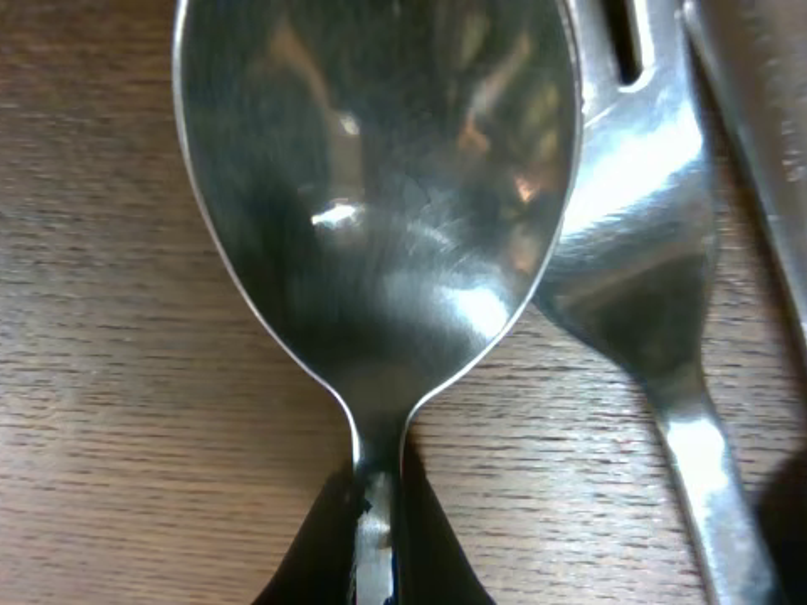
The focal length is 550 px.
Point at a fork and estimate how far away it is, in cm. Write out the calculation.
Pixel: (631, 274)
Edges: (554, 322), (708, 296)
Size in the image = sqrt((708 - 554)^2 + (322 - 296)^2) = 156 px
Actual size ≈ 2.1 cm
Distance = focal length * actual size / size in the image = 550 * 2.1 / 156 = 7.4 cm
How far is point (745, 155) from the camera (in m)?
0.066
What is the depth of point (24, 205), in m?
0.079
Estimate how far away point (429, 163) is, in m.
0.069
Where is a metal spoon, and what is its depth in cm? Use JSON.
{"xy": [380, 115], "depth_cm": 6.7}
